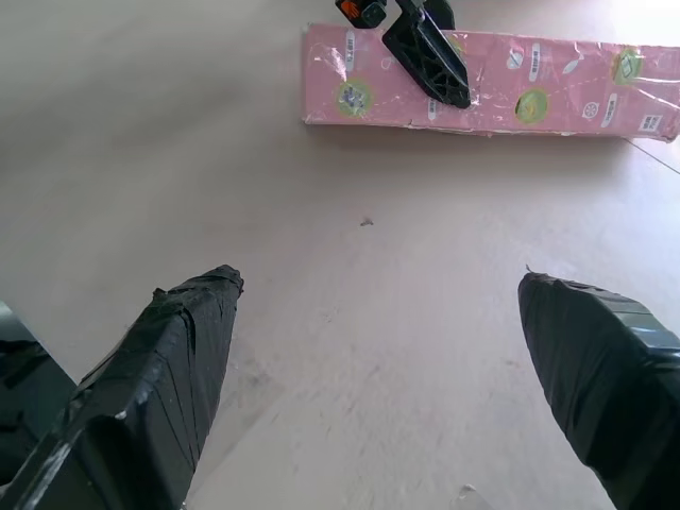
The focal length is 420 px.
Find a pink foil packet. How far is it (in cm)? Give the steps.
Position in the image: (534, 85)
Edge pixels: (488, 134), (494, 34)
Apparent size = sqrt((494 - 488)**2 + (134 - 34)**2) = 100 px
True size ~ 6.0 cm
Depth = focal length * true size / apparent size = 420 * 6.0 / 100 = 25.2 cm
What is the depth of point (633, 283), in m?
0.24
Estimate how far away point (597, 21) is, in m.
0.37
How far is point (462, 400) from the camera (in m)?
0.20
